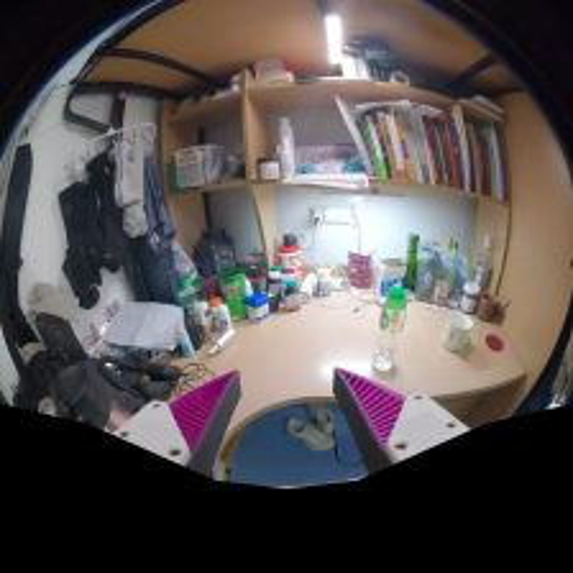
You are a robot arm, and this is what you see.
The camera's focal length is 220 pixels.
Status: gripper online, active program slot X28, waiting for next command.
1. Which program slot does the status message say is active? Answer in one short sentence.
The active program slot is X28.
2. What's the distance to the spot at pixel (190, 226) from the camera position?
About 93.1 centimetres.
3. So how far is the spot at pixel (213, 377) from the spot at pixel (418, 300)?
About 80.1 centimetres.
4. Which sits further from the lens, the spot at pixel (372, 272) or the pale wooden tabletop at (321, 338)?
The spot at pixel (372, 272).
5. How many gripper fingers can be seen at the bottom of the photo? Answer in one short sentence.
Two gripper fingers can be seen.
6. Is the spot at pixel (198, 310) nearer the camera than the spot at pixel (213, 377), or is it the reverse?
The spot at pixel (213, 377).
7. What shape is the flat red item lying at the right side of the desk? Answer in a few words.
Round, like a disc
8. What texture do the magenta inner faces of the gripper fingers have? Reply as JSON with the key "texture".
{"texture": "ridged"}
